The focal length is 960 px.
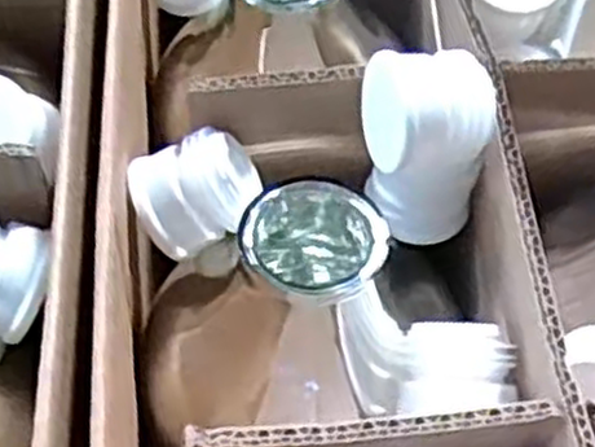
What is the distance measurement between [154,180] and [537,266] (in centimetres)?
14.5

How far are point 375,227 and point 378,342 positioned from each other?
4.3 cm

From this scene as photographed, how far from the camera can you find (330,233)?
0.341 meters

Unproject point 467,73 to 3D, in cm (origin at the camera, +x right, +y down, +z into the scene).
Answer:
(6.2, -5.5, 35.0)

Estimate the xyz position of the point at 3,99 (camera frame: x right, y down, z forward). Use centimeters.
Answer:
(-11.8, -5.0, 38.6)

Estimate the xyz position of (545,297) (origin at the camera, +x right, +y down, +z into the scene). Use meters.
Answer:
(0.081, 0.024, 0.315)

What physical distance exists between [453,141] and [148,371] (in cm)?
15.1

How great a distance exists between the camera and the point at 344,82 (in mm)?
374

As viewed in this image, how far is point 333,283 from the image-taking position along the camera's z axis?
33.7 centimetres

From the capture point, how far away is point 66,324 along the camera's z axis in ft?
1.009

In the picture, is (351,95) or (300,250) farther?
(351,95)

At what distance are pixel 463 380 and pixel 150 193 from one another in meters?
0.135

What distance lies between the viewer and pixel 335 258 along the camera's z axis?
339mm

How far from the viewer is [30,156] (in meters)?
0.346

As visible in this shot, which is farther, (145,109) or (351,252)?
(145,109)

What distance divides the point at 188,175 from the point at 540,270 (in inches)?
5.30

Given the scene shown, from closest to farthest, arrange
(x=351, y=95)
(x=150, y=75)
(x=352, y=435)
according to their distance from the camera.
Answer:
(x=352, y=435)
(x=351, y=95)
(x=150, y=75)

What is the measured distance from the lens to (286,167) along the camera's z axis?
39.9 cm

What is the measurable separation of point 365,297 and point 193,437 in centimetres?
8.9

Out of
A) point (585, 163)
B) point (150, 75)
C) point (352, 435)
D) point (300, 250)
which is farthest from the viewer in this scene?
point (150, 75)

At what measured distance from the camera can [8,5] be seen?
18.17 inches

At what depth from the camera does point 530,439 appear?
313 mm

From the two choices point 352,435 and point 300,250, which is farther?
point 300,250
